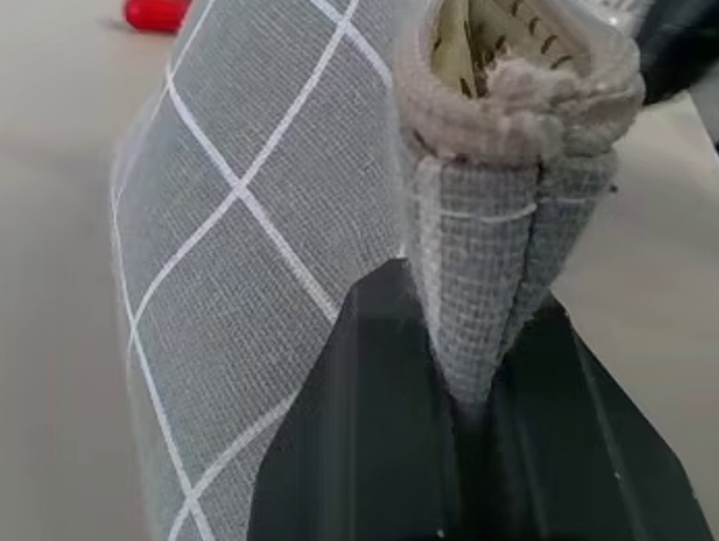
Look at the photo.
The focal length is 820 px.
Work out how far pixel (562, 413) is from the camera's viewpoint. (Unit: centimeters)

6.5

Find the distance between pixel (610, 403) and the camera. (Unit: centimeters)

6.7

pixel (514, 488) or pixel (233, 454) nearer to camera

pixel (514, 488)

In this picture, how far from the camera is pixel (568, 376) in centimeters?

6.8

